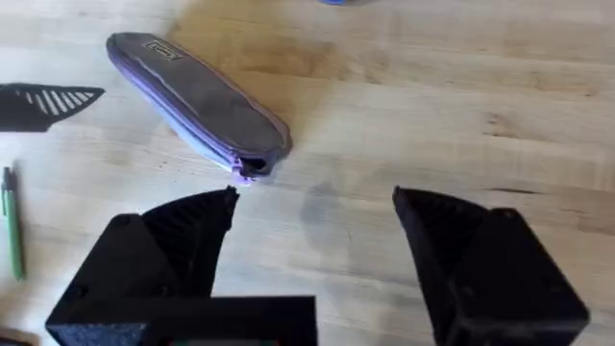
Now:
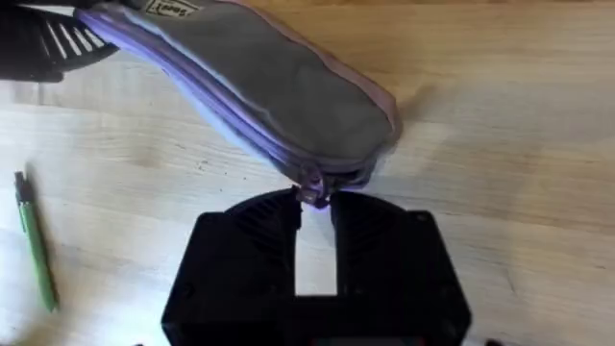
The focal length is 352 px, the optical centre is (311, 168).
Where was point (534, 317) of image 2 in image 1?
[362, 255]
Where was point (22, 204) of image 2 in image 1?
[6, 192]
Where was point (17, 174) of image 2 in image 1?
[5, 169]
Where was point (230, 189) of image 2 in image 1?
[180, 181]
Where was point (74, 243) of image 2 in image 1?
[49, 223]
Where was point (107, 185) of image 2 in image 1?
[84, 178]
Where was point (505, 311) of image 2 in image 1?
[347, 253]
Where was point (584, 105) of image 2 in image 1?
[384, 136]
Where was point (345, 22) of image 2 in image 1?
[261, 82]
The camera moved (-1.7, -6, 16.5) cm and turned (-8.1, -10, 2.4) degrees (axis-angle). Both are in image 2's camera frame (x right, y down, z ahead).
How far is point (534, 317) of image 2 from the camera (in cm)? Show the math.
Match in image 1: (362, 255)
Lens distortion: small
With the camera's turn undone = (362, 255) rotated by (8.1, 10, -2.4) degrees = (428, 203)
Shift in y = 203 - 317 = -114 px
Pixels from centre = 203 - 168 = 35 px
Depth = (focal length × move down - pixels from centre × move ahead) / shift = (352 × (-6) - 35 × 16.5) / (-114) = (-2112 - 577.5) / (-114) = -2689.5 / (-114) = 23.6 cm
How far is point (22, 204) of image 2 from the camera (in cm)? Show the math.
Match in image 1: (6, 192)
Lens distortion: small
With the camera's turn undone = (6, 192) rotated by (8.1, 10, -2.4) degrees = (101, 152)
Shift in x = 101 - 22 = 79 px
Pixels from centre = 101 - 311 = -210 px
Depth = (focal length × move right - pixels from centre × move ahead) / shift = (352 × (-1.7) - (-210) × 16.5) / 79 = (-598.4 - (-3465)) / 79 = 2866.6 / 79 = 36.3 cm
